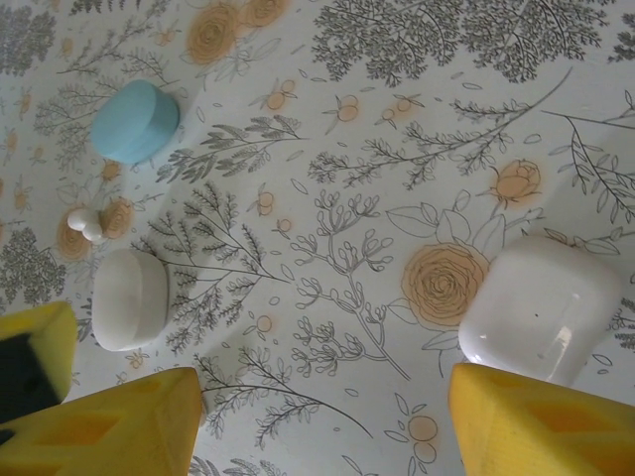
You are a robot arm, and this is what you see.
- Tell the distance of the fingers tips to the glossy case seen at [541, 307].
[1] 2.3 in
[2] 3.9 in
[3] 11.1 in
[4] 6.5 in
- [2]
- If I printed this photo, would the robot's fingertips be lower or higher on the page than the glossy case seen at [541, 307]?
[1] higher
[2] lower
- [2]
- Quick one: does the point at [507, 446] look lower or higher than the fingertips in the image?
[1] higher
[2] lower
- [2]
